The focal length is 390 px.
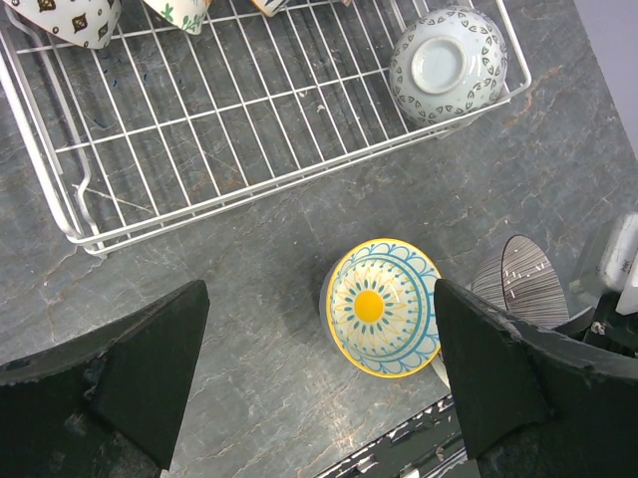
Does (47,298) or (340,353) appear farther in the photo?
(340,353)

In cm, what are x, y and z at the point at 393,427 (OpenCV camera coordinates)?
(7.1, 19.8, 40.4)

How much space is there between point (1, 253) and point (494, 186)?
0.524m

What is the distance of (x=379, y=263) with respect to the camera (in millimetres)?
383

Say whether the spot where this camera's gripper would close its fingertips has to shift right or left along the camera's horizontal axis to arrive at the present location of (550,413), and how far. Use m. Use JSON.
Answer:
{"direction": "right", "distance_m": 0.045}

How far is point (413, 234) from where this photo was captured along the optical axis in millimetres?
447

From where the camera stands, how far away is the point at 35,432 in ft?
0.197

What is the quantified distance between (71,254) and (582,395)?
0.371 meters

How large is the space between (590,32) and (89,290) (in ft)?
2.613

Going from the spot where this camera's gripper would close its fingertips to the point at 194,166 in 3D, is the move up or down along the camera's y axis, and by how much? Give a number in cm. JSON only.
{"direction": "up", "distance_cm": 8.8}

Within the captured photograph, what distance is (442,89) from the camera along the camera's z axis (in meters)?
0.353

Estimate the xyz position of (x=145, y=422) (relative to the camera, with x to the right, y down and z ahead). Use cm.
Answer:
(-4.5, 4.6, 9.6)

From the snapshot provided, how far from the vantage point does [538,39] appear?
0.575 metres

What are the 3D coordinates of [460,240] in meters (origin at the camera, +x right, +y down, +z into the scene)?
(0.163, 0.003, 0.469)

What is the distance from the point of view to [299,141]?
416 millimetres

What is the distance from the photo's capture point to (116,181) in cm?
34.8

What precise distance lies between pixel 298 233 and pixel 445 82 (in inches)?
7.85

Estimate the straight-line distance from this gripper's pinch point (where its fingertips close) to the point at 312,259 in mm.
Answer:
253

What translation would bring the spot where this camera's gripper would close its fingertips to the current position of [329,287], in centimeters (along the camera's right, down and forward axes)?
(0.6, 2.2, 17.8)

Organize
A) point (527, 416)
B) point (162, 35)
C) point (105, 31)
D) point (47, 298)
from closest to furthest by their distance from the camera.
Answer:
point (527, 416) → point (105, 31) → point (47, 298) → point (162, 35)

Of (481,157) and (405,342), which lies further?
(481,157)

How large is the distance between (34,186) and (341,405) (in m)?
0.343

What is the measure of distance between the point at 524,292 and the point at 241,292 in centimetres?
27.1

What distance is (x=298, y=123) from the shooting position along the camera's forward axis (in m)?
0.419

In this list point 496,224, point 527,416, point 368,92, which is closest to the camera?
point 527,416

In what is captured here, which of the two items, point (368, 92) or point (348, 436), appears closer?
point (348, 436)

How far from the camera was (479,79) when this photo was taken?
0.351m
